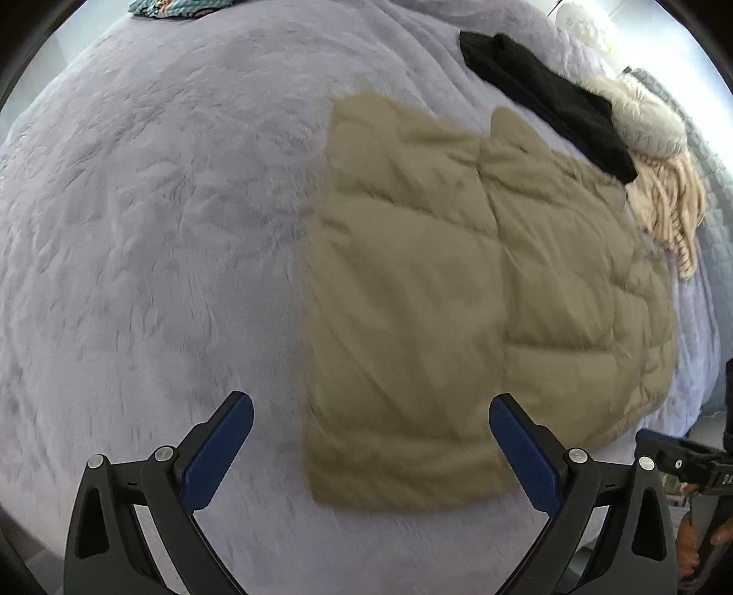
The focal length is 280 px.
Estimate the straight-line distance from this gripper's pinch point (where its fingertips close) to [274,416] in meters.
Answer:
0.075

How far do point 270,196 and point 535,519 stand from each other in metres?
0.394

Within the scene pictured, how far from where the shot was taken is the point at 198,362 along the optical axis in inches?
6.31

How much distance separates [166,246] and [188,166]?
0.249 ft

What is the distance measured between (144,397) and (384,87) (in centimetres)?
39.1

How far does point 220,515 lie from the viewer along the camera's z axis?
139mm

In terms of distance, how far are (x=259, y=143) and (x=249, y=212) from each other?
0.074 meters

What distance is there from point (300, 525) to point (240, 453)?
0.067 metres

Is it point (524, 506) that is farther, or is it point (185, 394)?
point (524, 506)

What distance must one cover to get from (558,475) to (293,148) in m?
0.266

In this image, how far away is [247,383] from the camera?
16.6 cm

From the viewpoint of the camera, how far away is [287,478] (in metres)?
0.159

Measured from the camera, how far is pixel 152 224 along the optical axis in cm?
16.7

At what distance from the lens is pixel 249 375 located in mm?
168

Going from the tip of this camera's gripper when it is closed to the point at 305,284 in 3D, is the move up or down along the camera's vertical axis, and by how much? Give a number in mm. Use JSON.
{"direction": "up", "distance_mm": 53}

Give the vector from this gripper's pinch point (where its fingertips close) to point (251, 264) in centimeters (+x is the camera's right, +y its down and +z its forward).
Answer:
(-7.8, -6.7, 5.1)

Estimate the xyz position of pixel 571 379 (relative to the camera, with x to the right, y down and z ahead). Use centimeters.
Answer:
(13.9, 4.6, 14.9)

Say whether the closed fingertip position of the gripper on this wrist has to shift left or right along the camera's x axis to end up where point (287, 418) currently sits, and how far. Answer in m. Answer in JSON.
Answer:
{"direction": "left", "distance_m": 0.050}

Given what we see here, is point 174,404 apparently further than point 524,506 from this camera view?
No

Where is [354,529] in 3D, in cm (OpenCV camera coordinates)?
(-0.7, 15.7, 15.9)

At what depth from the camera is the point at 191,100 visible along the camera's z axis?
0.192m

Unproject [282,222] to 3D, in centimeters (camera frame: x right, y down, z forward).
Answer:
(-6.0, -6.5, 19.3)

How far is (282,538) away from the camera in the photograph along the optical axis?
5.71 inches

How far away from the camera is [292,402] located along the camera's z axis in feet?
0.561
